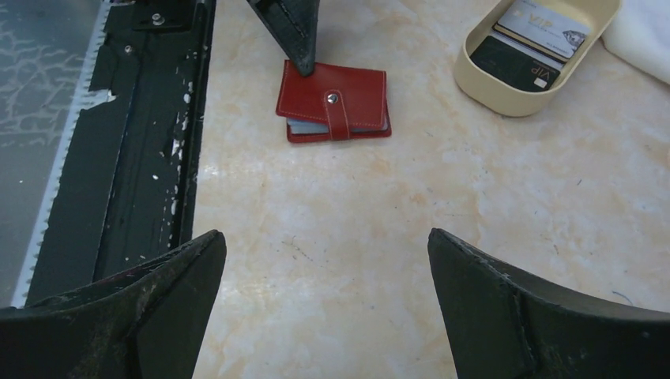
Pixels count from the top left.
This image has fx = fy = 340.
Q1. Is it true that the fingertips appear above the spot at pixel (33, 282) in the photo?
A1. Yes.

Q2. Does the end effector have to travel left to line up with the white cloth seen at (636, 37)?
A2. no

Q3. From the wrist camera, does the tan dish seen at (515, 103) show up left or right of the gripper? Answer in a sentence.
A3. In this image, the tan dish sits on the gripper's right.

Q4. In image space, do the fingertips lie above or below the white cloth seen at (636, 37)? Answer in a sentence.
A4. In the photo, the fingertips are below the white cloth seen at (636, 37).

